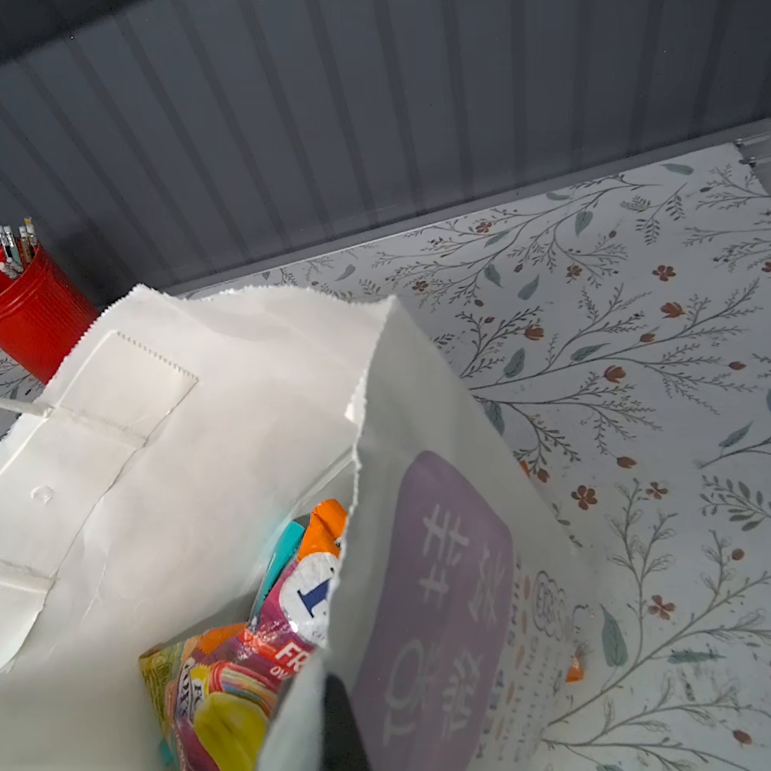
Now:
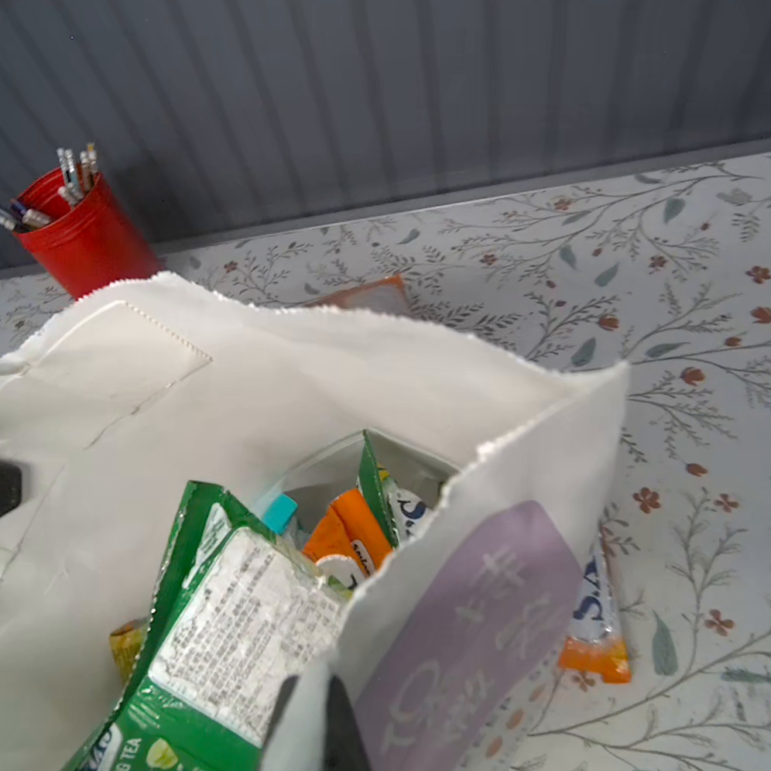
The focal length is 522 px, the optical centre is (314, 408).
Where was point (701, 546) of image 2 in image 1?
[638, 535]
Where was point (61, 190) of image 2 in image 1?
[1, 266]
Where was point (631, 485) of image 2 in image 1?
[568, 485]
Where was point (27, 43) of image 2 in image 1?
out of view
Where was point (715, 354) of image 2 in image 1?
[633, 351]
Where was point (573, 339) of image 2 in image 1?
[503, 352]
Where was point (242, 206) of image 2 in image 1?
[186, 260]
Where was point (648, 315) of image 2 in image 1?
[569, 321]
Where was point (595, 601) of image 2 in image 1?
[547, 602]
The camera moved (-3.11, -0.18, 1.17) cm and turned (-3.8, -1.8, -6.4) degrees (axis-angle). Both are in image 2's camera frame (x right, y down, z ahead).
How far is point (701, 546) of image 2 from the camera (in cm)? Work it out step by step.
In image 1: (638, 535)
Lens distortion: small
Corrected for the turn = (638, 535) rotated by (3.8, 1.8, 6.4) degrees = (641, 537)
Shift in x = 641 - 701 = -60 px
Pixels from centre = 641 - 314 = 327 px
Depth = (focal length · move right - pixels from centre · move ahead) / shift = (522 · (-3.11) - 327 · 1.17) / (-60) = (-1623.42 - 382.59) / (-60) = -2006.01 / (-60) = 33.4 cm
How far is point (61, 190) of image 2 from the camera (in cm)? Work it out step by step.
In image 1: (1, 266)
Lens distortion: small, but non-square pixels can throw off triangulation
Depth by eye ≈ 55.5 cm
